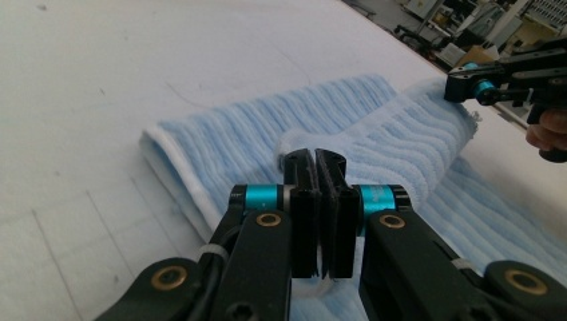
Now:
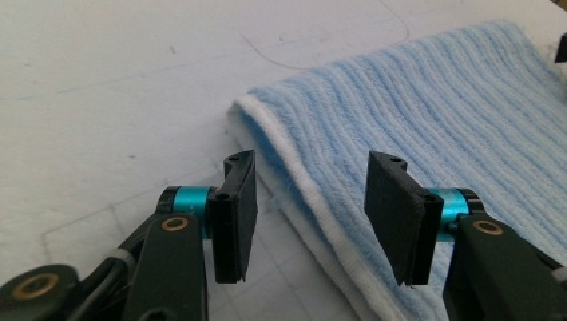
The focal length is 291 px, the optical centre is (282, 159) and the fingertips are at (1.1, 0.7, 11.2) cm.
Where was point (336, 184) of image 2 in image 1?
[225, 190]
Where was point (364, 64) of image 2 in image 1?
[257, 104]
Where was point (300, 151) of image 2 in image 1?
[194, 166]
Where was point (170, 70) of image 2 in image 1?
[98, 107]
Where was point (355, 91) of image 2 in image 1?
[248, 123]
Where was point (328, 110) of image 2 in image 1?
[222, 136]
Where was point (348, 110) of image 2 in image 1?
[242, 136]
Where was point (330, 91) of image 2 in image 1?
[226, 123]
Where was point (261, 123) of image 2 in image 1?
[163, 146]
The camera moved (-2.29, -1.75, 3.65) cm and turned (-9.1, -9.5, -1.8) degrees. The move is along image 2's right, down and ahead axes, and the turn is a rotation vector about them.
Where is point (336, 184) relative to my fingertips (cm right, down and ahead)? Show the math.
Match in image 1: (225, 190)
Lens distortion: small
With the camera's turn undone = (225, 190) rotated by (9.1, 9.5, 1.8) degrees = (274, 142)
Shift in x = 274 − 336 = -62 px
Pixels from centre = 274 − 282 = -8 px
Depth = (focal length × move right − pixels from centre × move ahead) / shift = (291 × (-2.29) − (-8) × 3.65) / (-62) = (-666.39 − (-29.2)) / (-62) = -637.19 / (-62) = 10.3 cm
Right of the camera = (x − centre x) × depth / focal length = (336 − 282) × 10.3 / 291 = 1.9 cm
Down from the camera = (y − centre y) × depth / focal length = (184 − 159) × 10.3 / 291 = 0.9 cm
Offset = (right, down, depth) − fingertips = (1.9, 0.9, 10.3) − (1.1, 0.7, 11.2) = (0.8, 0.2, -0.9) cm
Would the fingertips close on that exact spot? yes
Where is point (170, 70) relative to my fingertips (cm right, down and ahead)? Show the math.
Match in image 1: (98, 107)
Lens distortion: small
With the camera's turn undone = (98, 107) rotated by (9.1, 9.5, 1.8) degrees = (156, 59)
Shift in x = 156 − 170 = -14 px
Pixels from centre = 156 − 282 = -126 px
Depth = (focal length × move right − pixels from centre × move ahead) / shift = (291 × (-2.29) − (-126) × 3.65) / (-14) = (-666.39 − (-459.9)) / (-14) = -206.49 / (-14) = 14.7 cm
Right of the camera = (x − centre x) × depth / focal length = (170 − 282) × 14.7 / 291 = -5.7 cm
Down from the camera = (y − centre y) × depth / focal length = (70 − 159) × 14.7 / 291 = -4.5 cm
Offset = (right, down, depth) − fingertips = (-5.7, -4.5, 14.7) − (1.1, 0.7, 11.2) = (-6.8, -5.2, 3.5) cm
Would the fingertips close on that exact spot? no
